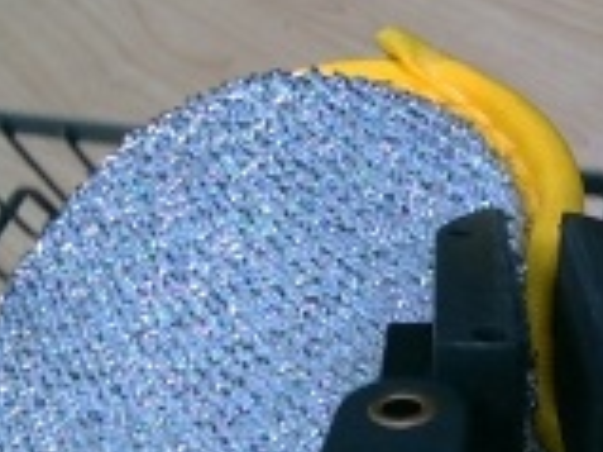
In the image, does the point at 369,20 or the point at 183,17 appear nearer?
the point at 369,20

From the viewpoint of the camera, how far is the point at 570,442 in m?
0.09

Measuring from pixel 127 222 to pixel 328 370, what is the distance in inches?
1.82

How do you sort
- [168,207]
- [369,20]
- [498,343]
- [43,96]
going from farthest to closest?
[43,96], [369,20], [168,207], [498,343]

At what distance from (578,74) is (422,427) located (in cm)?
33.4

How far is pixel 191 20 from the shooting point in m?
0.48

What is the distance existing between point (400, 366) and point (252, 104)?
0.06m

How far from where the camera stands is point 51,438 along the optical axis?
127mm

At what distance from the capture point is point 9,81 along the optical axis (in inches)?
19.61

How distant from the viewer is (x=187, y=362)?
12.2 centimetres

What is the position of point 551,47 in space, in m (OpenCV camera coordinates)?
(0.120, -0.086, 0.384)

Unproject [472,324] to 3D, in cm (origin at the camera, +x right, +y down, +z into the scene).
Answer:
(1.7, 1.0, 7.9)

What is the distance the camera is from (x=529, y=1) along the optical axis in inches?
16.04

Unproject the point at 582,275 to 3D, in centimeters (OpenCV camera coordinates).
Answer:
(3.2, 0.6, 8.9)

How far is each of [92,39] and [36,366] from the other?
39.2 cm

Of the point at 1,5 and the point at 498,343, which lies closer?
the point at 498,343

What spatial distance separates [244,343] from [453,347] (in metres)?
0.05

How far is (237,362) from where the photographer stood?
0.12 m

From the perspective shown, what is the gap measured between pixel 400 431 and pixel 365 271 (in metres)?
0.05

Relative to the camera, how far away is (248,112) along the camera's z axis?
0.457 feet

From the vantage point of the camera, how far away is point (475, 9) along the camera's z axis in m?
0.42

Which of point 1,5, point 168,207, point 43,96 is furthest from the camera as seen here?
point 1,5
